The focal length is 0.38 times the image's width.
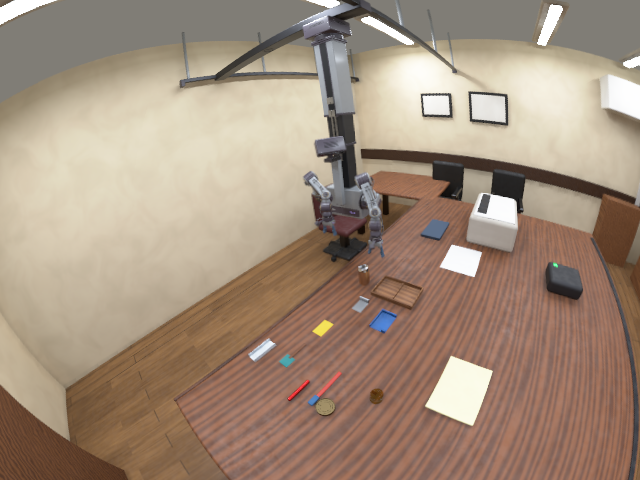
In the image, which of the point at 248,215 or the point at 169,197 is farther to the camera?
the point at 248,215

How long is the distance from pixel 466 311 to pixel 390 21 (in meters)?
1.92

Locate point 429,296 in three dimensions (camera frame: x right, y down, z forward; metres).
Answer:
(0.626, 0.323, 1.262)

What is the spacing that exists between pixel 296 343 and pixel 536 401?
1177 millimetres

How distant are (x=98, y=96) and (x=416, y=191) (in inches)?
144.09

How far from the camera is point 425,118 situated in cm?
335.6

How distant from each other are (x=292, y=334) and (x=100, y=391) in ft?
7.84

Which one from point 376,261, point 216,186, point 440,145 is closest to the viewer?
point 376,261

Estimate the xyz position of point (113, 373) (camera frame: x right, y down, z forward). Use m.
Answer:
(-2.208, 1.428, 1.628)

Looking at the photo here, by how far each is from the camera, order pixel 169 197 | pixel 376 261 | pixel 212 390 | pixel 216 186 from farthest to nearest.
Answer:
1. pixel 216 186
2. pixel 169 197
3. pixel 376 261
4. pixel 212 390

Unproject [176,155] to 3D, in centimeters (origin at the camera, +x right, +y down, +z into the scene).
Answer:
(-148.3, -87.3, 209.2)

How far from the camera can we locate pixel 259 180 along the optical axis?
296.8 centimetres

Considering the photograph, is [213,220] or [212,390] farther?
[213,220]

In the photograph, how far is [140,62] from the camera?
144.5 centimetres

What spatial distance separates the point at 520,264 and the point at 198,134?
3165mm

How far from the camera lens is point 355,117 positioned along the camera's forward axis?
411.7 centimetres

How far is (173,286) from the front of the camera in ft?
7.79

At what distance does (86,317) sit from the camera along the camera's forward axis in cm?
158.1

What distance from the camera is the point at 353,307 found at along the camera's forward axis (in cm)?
129.1

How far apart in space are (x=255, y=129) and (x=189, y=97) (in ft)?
3.09

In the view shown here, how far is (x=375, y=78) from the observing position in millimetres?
3537

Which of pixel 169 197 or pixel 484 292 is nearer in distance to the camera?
pixel 484 292

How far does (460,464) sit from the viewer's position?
0.47 metres
